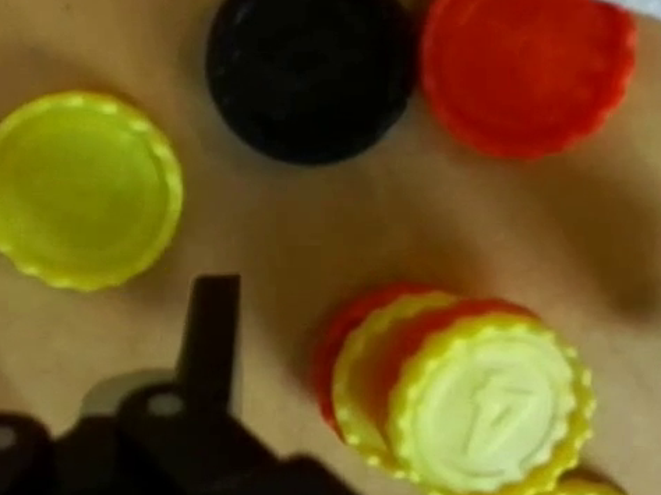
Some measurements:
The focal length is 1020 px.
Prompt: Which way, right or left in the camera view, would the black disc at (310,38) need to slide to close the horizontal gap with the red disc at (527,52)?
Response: right

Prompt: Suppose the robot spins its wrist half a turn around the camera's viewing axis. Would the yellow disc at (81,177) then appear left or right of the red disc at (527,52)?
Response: right

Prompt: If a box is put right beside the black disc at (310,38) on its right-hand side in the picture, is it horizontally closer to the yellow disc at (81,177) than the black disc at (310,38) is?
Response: no

